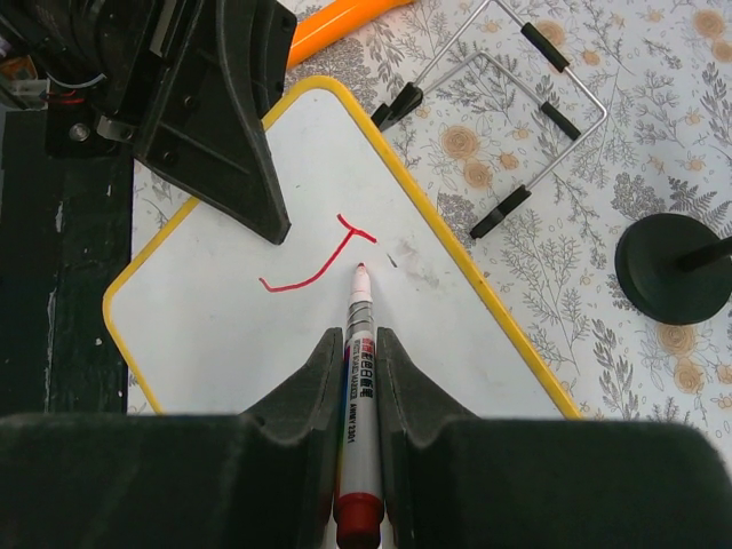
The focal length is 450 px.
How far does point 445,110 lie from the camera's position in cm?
48.3

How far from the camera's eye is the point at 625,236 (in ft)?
1.48

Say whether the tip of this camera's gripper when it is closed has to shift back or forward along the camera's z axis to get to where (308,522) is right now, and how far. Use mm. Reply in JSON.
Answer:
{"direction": "back", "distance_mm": 87}

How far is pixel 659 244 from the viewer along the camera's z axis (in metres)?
0.44

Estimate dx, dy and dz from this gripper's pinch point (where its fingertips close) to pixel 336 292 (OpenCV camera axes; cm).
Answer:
(-1.3, -1.3, 6.5)

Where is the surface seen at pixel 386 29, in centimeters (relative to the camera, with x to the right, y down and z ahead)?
(2.2, -28.3, 50.4)

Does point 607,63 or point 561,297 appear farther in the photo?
point 607,63

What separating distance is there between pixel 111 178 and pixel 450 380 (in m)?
0.41

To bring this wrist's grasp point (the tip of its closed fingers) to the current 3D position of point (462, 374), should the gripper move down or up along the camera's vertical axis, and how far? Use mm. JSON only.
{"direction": "down", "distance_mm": 22}

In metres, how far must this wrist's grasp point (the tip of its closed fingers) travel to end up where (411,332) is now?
0.05

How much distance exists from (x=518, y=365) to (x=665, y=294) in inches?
13.18

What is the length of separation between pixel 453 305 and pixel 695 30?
57.9 centimetres

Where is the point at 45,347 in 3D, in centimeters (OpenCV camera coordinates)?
(-29.0, 6.1, 40.1)

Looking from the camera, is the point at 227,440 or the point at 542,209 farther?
the point at 542,209

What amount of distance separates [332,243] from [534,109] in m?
0.38

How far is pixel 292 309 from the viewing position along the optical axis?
0.737ft

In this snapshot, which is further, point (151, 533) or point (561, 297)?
point (561, 297)

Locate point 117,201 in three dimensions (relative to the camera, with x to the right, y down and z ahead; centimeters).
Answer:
(-24.6, -7.7, 44.1)

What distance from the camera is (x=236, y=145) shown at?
21.5cm

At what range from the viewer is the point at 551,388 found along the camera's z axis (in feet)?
0.58

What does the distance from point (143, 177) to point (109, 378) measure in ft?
0.64

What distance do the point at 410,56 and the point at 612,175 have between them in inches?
10.04

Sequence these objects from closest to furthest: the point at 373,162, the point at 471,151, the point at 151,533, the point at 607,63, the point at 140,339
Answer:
the point at 151,533 → the point at 373,162 → the point at 140,339 → the point at 471,151 → the point at 607,63

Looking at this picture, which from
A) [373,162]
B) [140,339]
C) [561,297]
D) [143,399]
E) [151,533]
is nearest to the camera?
[151,533]

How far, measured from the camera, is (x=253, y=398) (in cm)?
23.6

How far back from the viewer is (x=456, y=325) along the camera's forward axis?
0.19 metres

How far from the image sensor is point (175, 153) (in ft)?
0.74
